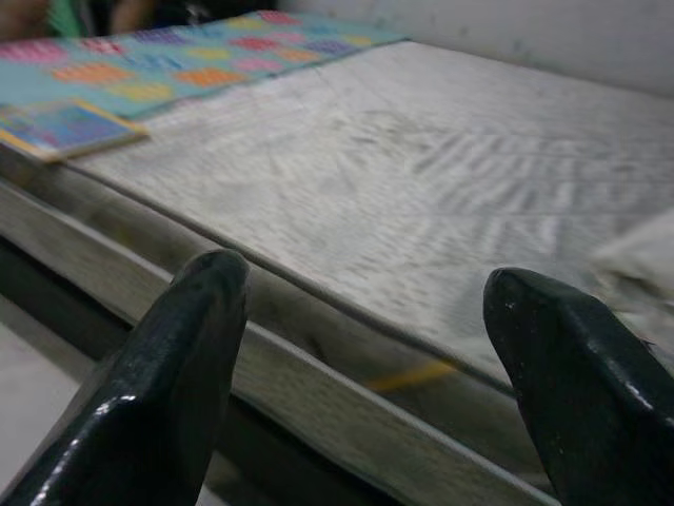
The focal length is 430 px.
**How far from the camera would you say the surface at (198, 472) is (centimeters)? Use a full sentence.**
The surface at (198, 472) sits 7.3 centimeters from the camera.

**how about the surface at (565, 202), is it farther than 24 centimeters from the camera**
yes

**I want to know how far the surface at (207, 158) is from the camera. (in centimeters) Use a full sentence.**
Relative to the camera, the surface at (207, 158) sits at a depth of 60.0 centimeters.

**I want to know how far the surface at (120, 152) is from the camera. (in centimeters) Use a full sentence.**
In this image, the depth of the surface at (120, 152) is roughly 59.2 centimeters.

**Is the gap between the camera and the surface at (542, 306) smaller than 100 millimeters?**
yes

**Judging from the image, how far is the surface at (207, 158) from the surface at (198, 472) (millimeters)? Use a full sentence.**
distance from the surface at (207, 158) to the surface at (198, 472) is roughly 577 millimeters

